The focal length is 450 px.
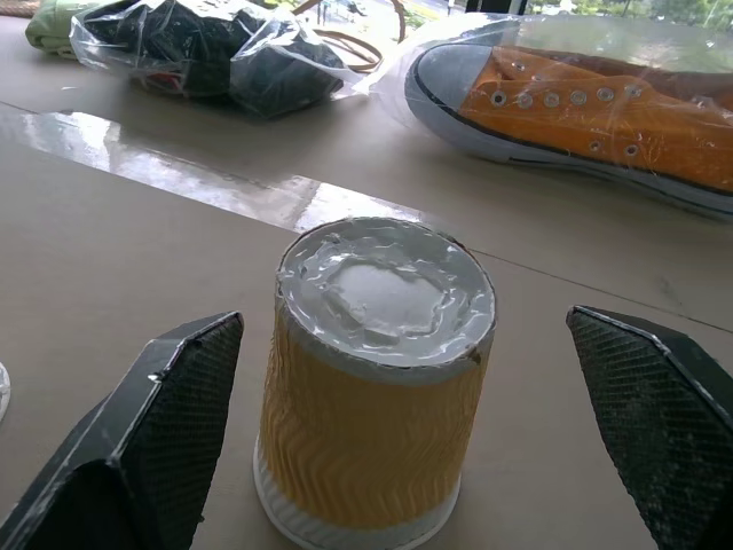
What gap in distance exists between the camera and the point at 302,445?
11.3cm

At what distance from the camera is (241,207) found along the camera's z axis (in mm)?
264

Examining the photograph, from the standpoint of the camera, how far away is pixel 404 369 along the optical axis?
3.76 inches

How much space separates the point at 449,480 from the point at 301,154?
251mm

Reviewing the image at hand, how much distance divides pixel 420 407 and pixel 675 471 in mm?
49

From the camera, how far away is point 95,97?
36.2 cm

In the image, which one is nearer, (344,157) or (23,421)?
(23,421)

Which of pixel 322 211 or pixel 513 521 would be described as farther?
pixel 322 211

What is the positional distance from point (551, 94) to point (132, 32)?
313mm

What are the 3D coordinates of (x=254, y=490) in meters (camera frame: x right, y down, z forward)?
(-0.032, 0.067, 0.141)

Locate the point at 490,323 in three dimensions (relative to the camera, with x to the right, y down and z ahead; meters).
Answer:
(0.032, 0.012, 0.109)

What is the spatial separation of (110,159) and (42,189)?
47 millimetres

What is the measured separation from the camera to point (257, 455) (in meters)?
0.145

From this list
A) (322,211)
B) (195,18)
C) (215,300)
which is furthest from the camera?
(195,18)

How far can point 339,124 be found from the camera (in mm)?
365

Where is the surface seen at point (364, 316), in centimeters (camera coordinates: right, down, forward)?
(0.1, 0.9, 10.0)

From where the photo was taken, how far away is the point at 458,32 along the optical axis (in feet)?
1.153

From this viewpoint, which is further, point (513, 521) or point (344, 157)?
point (344, 157)

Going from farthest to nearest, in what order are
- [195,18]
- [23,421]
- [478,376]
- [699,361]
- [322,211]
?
[195,18], [322,211], [23,421], [478,376], [699,361]

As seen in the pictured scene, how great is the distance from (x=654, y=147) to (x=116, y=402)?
34.5 centimetres

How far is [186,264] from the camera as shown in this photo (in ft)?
0.731

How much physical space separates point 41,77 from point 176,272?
0.972 ft

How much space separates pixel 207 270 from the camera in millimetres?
221
